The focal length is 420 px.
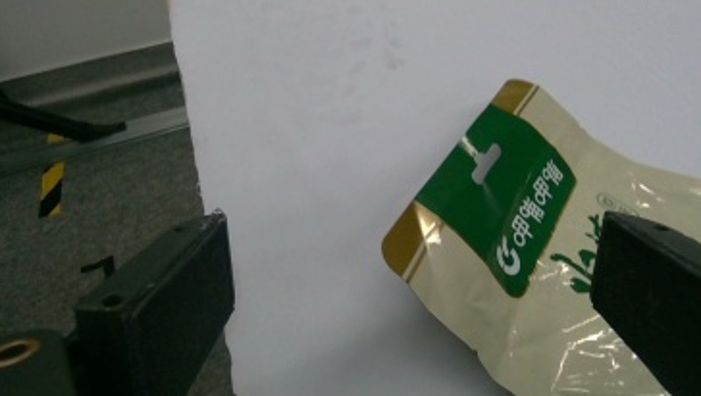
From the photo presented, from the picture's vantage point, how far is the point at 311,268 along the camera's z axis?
165 mm

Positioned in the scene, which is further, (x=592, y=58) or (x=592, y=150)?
(x=592, y=58)

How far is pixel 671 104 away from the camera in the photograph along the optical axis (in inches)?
8.21

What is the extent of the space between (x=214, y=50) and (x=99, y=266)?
0.882m

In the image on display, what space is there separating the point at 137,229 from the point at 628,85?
105.0cm

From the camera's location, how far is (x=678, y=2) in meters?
0.270

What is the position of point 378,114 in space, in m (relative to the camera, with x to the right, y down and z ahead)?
(0.015, -0.044, 0.220)

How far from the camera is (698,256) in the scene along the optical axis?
0.233 feet

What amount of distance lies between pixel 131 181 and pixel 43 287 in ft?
1.054

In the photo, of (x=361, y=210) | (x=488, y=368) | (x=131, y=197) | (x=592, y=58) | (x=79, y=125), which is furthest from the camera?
(x=79, y=125)

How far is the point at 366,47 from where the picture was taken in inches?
10.32

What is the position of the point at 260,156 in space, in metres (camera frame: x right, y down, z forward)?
(-0.044, -0.020, 0.206)

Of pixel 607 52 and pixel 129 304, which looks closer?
pixel 129 304

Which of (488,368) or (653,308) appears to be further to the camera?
(488,368)

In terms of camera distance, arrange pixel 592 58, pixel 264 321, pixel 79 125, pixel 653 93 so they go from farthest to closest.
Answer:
pixel 79 125
pixel 592 58
pixel 653 93
pixel 264 321

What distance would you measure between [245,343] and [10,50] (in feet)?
4.794

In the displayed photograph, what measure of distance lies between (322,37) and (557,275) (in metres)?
0.202

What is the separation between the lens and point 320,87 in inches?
9.41

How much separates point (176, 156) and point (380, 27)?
3.385 feet

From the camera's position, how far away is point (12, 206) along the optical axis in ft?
3.616

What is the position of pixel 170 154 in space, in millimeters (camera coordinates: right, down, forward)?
(-500, -120, 1182)

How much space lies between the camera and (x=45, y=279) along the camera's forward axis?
0.957 metres

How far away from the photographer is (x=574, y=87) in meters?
0.222
